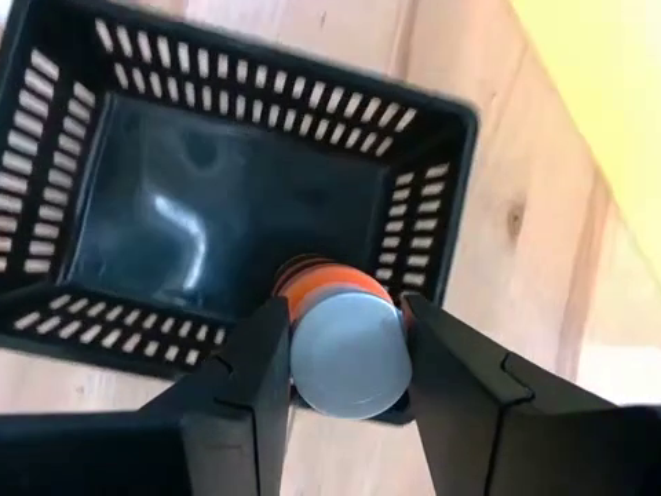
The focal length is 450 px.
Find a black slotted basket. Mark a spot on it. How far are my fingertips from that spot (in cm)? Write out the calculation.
Where the fingertips would meet: pixel (355, 322), depth ≈ 10.9 cm
Black slotted basket: pixel (187, 157), depth ≈ 19.2 cm
Forward = object depth − fingertip depth = 19.2 − 10.9 = 8.3 cm
Right of the fingertips ≈ -6.3 cm
Down from the fingertips ≈ -5.6 cm
Distance = √(forward² + right² + down²) = √(8.3² + (-6.3)² + (-5.6)²) = 11.8 cm
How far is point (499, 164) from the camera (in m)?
0.214
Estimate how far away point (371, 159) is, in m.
0.197
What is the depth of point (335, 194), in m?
0.200
